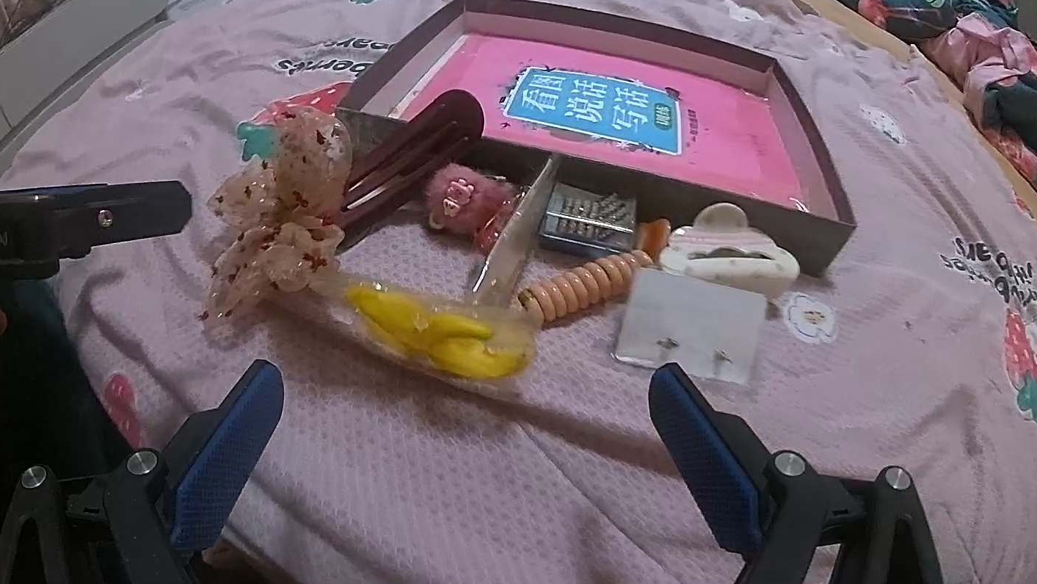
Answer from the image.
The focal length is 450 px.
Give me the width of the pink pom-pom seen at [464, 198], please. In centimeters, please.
roughly 4cm
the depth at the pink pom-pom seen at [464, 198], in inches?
roughly 8in
